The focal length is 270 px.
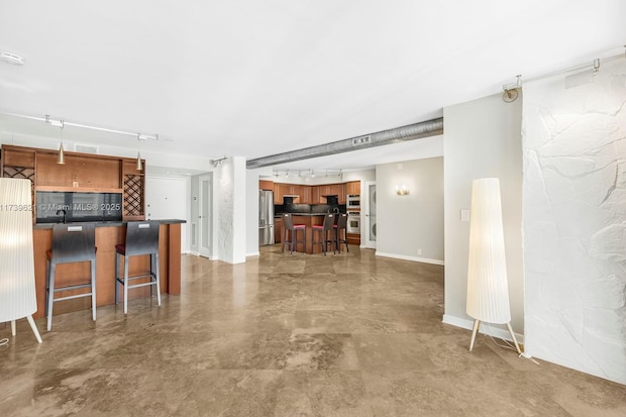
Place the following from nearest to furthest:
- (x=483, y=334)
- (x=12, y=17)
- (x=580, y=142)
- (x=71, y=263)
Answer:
(x=12, y=17) → (x=580, y=142) → (x=483, y=334) → (x=71, y=263)

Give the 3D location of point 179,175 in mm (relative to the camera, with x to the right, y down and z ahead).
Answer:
(-3595, -895, 7162)

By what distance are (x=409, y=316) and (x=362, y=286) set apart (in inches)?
50.2

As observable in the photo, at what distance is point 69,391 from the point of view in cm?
191

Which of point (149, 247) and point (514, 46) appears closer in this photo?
point (514, 46)

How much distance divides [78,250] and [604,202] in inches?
204

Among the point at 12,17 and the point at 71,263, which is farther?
the point at 71,263

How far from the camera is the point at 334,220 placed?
7.68 metres

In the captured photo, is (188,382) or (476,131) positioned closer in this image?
(188,382)

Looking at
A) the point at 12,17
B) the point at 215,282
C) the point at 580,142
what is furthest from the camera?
the point at 215,282

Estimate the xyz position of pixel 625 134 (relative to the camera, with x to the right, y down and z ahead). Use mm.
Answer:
(2415, -569, 2044)

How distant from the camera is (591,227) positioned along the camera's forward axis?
217 centimetres

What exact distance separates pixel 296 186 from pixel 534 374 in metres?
8.73

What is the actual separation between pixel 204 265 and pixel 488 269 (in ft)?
18.2

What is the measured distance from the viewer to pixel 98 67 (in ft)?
7.50

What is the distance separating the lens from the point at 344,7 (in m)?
1.60

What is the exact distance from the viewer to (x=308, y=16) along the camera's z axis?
168 centimetres

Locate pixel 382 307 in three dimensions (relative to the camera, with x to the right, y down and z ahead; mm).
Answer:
(915, 1309, 3514)

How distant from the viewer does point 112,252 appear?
148 inches

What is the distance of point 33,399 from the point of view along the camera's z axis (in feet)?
6.02

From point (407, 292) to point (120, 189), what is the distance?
5797 mm

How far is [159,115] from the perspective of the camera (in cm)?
349

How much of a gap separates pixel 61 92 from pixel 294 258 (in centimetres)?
519
